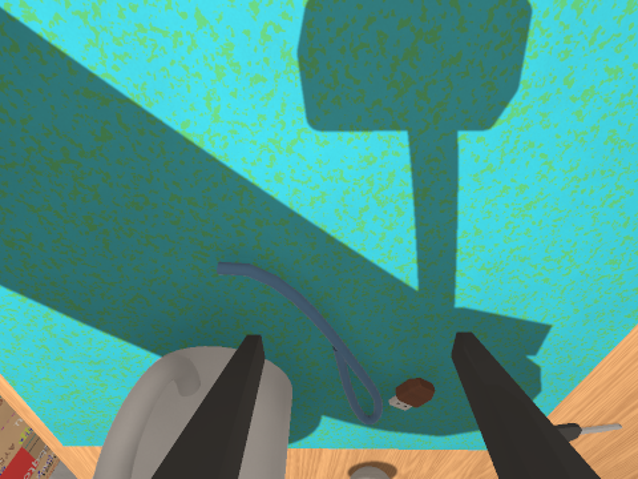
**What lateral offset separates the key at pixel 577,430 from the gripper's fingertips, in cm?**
Right 17.4 centimetres

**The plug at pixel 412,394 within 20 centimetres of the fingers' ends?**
Yes

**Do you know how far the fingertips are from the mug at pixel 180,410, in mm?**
85 millimetres

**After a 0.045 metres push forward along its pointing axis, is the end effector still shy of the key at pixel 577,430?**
No

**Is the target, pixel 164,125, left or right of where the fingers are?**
Left

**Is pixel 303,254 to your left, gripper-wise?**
Yes

